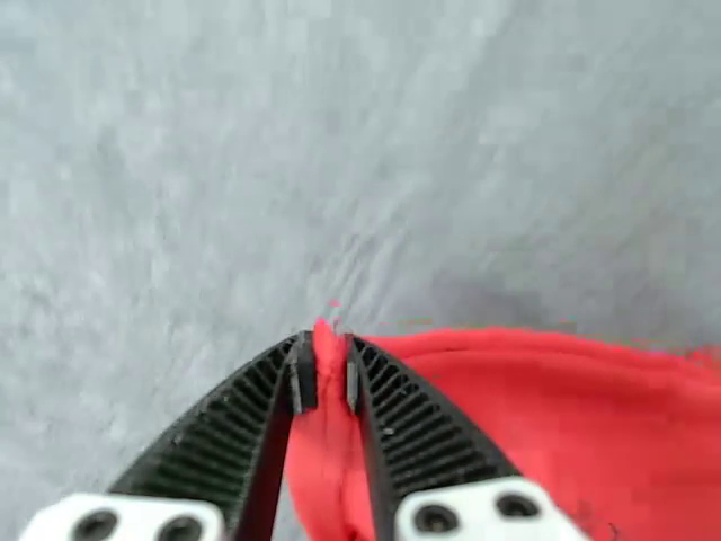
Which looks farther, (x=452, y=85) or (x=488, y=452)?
(x=452, y=85)

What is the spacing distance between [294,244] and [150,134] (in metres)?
0.080

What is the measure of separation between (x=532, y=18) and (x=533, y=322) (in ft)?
0.437

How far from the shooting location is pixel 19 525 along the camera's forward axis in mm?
240

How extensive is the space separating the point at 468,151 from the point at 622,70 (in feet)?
0.248

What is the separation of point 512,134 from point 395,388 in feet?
0.518

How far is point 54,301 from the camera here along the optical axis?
0.768 ft

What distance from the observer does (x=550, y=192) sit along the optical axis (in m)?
0.230

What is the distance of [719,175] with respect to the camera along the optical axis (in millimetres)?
226

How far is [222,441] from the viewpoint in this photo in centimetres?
9.0

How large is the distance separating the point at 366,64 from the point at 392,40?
0.050 feet

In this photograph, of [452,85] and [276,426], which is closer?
[276,426]

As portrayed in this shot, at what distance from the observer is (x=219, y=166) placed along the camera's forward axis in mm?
229

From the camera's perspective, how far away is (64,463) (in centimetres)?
23.9

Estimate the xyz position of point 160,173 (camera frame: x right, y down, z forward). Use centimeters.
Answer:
(-8.3, -4.0, 23.0)

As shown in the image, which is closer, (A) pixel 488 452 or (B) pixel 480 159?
(A) pixel 488 452

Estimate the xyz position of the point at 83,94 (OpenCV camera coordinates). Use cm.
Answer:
(-11.6, -7.5, 22.7)

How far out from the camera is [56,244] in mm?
233

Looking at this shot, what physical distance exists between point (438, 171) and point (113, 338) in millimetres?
166

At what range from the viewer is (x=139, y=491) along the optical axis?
78 millimetres

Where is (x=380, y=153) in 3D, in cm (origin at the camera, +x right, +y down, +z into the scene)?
(1.5, -4.9, 22.8)
